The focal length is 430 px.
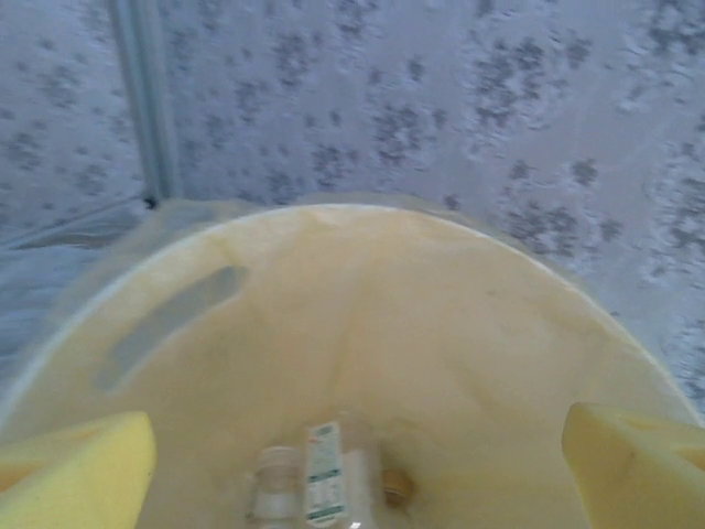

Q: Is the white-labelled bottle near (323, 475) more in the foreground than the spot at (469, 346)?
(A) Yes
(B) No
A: B
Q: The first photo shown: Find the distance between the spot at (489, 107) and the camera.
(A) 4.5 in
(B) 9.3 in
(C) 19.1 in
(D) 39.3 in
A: B
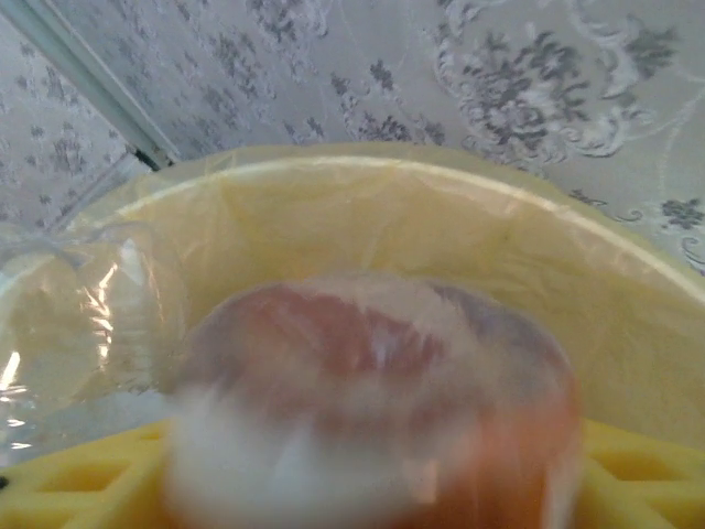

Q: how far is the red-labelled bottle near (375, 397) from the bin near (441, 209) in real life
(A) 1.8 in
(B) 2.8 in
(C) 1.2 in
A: B
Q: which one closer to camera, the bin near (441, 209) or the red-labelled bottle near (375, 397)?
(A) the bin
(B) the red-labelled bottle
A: B
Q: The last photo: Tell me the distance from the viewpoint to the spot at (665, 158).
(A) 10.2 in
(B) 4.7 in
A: B
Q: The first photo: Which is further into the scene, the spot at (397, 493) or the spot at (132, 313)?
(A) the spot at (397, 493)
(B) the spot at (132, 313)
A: A
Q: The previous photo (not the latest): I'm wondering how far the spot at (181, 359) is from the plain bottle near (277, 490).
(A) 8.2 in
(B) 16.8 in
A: A
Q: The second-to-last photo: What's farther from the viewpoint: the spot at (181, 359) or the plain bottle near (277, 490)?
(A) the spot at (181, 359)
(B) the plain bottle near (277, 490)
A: B
